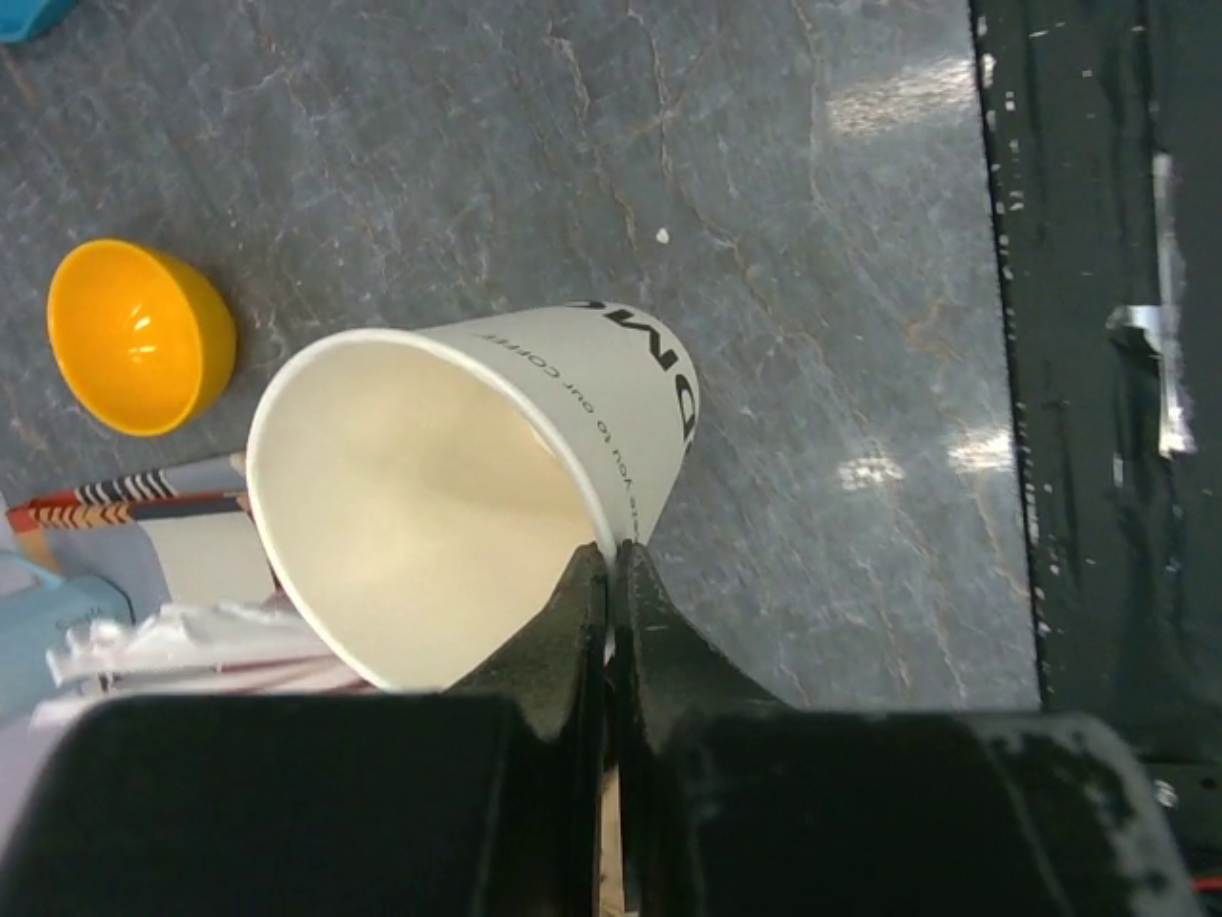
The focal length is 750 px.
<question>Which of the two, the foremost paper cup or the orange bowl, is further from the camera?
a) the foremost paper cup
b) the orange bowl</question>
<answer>b</answer>
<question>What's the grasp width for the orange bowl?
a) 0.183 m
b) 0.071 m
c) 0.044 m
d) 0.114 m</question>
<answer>d</answer>
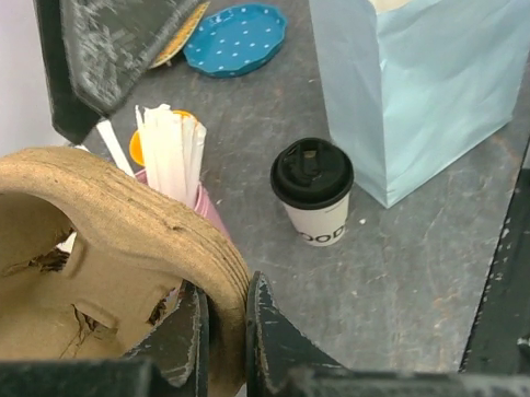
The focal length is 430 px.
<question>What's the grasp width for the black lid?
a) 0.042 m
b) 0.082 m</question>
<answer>b</answer>
